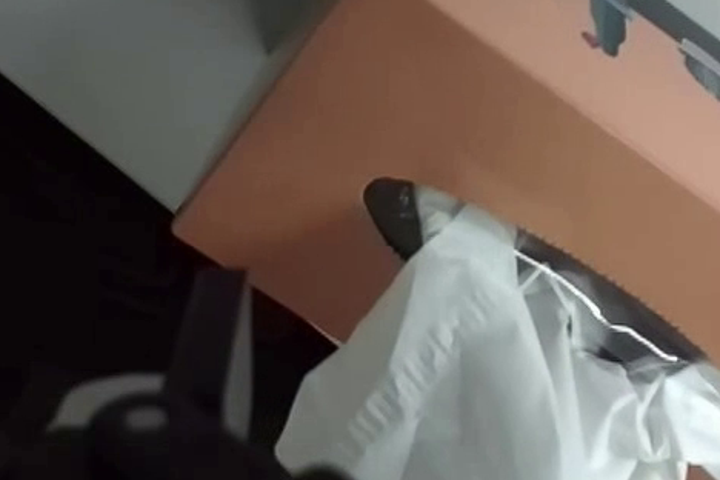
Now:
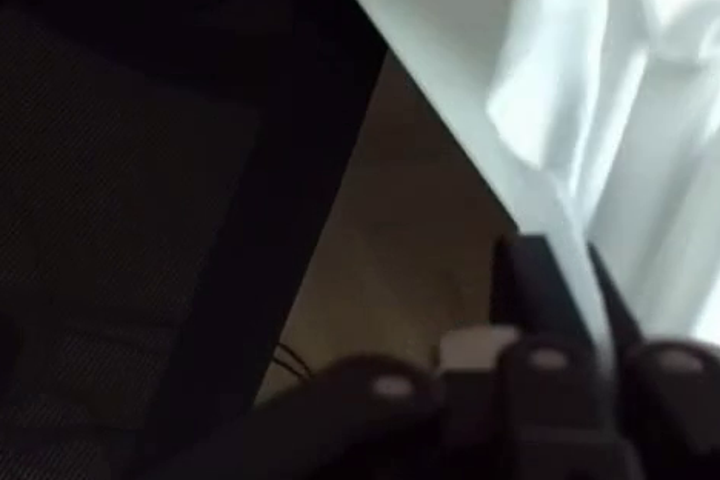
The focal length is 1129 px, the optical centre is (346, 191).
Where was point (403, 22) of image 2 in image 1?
hidden
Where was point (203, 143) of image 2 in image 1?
hidden
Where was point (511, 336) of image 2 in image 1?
on the gripper
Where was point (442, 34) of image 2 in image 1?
hidden
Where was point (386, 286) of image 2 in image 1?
hidden
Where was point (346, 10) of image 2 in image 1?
hidden
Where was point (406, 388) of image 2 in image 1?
on the gripper
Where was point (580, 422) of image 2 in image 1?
on the gripper
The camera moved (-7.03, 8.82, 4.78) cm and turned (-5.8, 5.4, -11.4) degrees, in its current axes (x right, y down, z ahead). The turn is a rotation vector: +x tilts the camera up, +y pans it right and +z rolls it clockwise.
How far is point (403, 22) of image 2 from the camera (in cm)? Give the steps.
In image 1: hidden, so can't triangulate
Depth ≈ 48.0 cm
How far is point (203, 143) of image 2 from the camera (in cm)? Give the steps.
In image 1: hidden, so can't triangulate
Depth ≈ 58.5 cm
